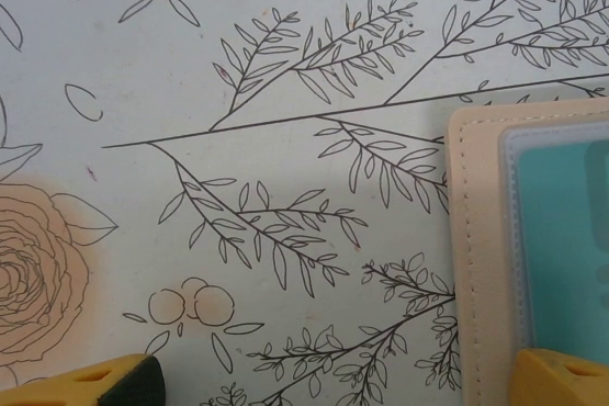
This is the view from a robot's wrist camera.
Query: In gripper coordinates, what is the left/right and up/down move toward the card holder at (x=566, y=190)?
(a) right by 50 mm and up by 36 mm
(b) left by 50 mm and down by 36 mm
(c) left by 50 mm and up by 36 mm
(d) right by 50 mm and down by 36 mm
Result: (a) right by 50 mm and up by 36 mm
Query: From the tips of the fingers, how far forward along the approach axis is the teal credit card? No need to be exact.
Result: 15 mm
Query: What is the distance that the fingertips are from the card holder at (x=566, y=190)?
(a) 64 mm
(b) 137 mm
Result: (a) 64 mm
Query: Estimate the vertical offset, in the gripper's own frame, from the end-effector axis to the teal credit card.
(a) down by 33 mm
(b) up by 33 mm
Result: (b) up by 33 mm
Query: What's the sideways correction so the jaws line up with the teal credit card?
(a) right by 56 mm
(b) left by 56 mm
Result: (a) right by 56 mm
